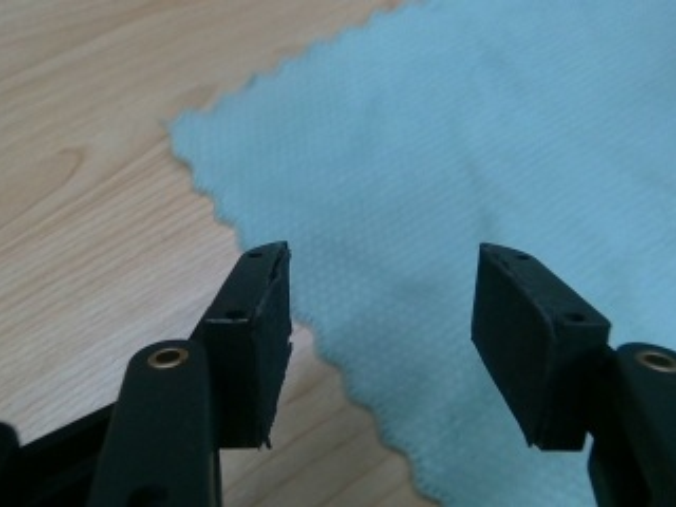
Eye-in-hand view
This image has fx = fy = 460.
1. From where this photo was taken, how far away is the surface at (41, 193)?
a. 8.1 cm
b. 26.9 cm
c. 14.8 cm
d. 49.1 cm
c
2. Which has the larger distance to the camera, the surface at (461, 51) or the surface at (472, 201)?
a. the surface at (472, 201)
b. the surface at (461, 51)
b
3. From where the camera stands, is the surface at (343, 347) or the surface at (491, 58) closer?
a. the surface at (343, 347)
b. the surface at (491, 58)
a
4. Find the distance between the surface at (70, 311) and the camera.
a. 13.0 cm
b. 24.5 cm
a
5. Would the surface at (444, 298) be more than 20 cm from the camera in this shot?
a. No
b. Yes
a
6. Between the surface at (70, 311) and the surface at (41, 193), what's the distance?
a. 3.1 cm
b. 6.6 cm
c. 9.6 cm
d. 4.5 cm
d
